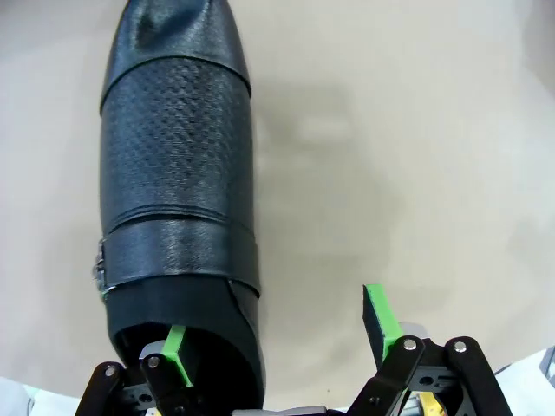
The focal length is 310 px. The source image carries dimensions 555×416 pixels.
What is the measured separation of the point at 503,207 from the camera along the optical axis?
0.211 meters

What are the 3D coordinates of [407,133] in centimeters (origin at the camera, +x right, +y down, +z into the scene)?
(8.4, -5.2, 19.0)

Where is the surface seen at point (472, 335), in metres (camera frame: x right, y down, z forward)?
(0.185, 0.118, 0.246)

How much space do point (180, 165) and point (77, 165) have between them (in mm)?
113

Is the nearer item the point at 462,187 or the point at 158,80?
the point at 158,80

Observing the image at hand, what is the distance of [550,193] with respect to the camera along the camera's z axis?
0.696 feet

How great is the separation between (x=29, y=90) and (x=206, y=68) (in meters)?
0.147

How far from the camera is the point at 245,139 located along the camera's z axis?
144 millimetres

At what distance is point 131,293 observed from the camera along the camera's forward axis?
106mm

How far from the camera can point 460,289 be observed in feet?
0.749

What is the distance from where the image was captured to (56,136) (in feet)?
0.561

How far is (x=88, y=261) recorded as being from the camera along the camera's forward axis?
197 millimetres

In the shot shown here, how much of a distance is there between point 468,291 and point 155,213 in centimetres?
24.9

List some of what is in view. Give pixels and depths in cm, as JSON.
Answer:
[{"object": "tan table", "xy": [416, 130], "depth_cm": 18.9}, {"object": "black shoe", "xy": [178, 173], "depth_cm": 11.8}]

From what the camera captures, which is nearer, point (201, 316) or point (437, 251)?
point (201, 316)

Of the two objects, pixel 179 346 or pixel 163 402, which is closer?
pixel 163 402

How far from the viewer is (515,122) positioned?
0.192 m
